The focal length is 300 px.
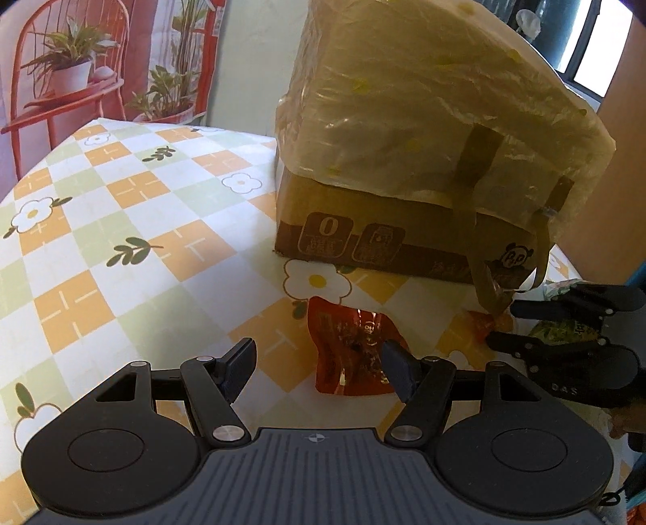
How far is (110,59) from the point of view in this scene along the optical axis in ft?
1.928

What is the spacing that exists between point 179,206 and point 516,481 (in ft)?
0.960

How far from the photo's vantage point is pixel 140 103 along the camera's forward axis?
0.818 m

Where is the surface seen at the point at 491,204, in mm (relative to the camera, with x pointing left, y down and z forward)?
(-138, -54, 209)

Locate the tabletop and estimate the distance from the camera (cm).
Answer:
(120, 225), 22.1 cm

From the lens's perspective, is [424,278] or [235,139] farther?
[235,139]

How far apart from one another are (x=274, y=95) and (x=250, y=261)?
1.505 m

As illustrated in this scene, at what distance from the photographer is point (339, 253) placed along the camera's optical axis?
242 mm

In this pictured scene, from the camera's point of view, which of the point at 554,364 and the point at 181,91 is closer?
the point at 554,364

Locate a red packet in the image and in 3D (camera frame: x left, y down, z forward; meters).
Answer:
(349, 349), at (-0.020, 0.049, 0.189)

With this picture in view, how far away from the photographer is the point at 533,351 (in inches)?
7.27

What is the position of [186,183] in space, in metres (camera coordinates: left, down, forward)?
(0.134, -0.091, 0.282)

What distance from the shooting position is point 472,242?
201mm

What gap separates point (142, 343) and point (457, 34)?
0.261m

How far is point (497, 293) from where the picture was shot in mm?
216

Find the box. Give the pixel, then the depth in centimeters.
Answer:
(403,161), 18.0 centimeters

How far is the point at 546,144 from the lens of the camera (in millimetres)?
166

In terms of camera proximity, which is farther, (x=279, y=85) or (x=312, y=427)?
(x=279, y=85)

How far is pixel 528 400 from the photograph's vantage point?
0.067 m

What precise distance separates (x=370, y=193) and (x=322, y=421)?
14.9cm
